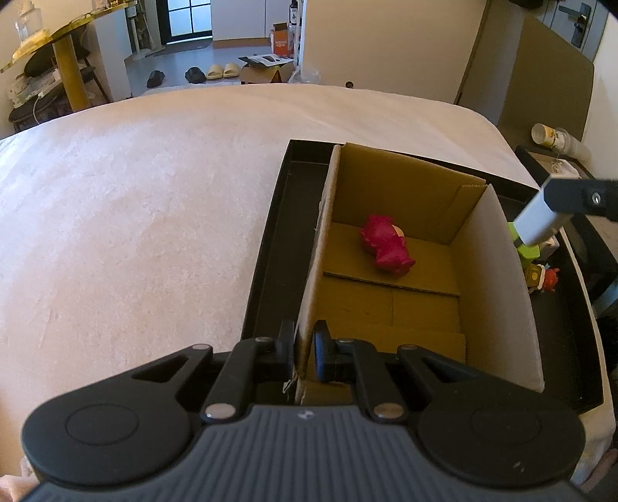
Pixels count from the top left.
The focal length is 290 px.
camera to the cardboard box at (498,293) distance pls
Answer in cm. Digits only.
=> 18.0
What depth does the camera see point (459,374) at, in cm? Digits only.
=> 7.2
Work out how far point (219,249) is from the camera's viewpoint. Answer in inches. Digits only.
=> 10.7
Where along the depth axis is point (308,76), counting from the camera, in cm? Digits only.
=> 123.2
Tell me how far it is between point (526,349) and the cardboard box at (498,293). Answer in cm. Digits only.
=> 5.5
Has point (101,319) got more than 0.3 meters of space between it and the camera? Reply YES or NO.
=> NO
